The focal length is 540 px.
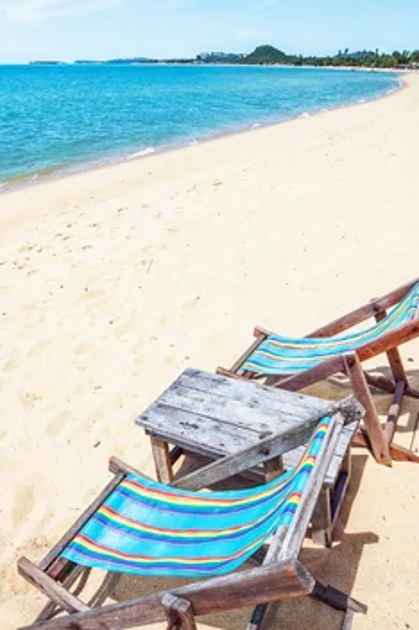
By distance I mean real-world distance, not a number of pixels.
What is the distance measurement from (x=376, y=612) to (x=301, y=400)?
1.29m

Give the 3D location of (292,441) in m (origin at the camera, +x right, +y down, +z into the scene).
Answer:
(0.43, 0.65, 2.95)

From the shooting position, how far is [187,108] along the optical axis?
40.6 metres

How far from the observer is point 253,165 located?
48.8 feet

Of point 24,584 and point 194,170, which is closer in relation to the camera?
point 24,584

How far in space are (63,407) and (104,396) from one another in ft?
1.24

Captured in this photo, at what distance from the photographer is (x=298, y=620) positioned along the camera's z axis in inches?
122

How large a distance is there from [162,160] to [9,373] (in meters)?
14.6

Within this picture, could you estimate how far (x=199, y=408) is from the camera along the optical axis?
3.81 meters

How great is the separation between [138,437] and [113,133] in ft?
81.7

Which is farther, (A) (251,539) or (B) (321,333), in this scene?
(B) (321,333)

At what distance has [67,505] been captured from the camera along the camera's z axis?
381 cm

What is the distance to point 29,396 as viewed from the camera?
490 cm

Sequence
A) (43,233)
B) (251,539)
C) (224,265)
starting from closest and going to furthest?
1. (251,539)
2. (224,265)
3. (43,233)

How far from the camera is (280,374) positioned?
176 inches

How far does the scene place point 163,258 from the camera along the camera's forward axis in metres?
7.81

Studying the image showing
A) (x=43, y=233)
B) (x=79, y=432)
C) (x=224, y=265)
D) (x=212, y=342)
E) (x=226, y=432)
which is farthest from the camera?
(x=43, y=233)

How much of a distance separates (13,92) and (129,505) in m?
76.6

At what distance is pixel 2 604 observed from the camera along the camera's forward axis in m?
3.14

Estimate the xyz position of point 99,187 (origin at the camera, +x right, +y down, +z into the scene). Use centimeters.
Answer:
(-305, -355, 1456)

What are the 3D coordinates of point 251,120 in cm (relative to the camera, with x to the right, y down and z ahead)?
(239, -1134, 3128)

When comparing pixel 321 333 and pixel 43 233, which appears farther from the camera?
pixel 43 233

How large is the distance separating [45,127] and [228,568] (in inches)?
1192
